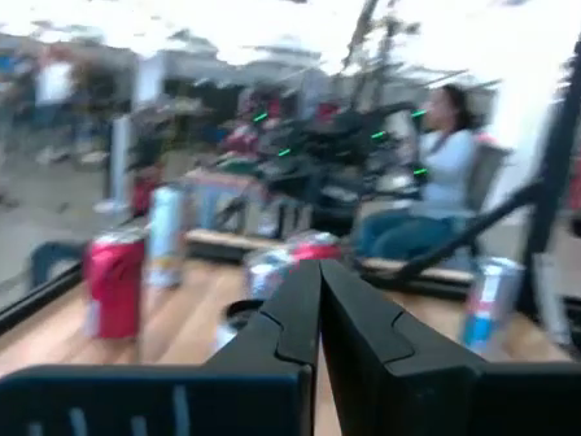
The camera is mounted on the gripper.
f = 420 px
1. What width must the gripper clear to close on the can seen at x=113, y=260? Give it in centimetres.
The can seen at x=113, y=260: about 6.1 cm.
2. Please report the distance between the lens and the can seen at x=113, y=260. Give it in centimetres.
Estimated at 45.9 cm.
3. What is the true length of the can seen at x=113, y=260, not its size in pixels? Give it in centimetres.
I'd guess 12.3 cm.
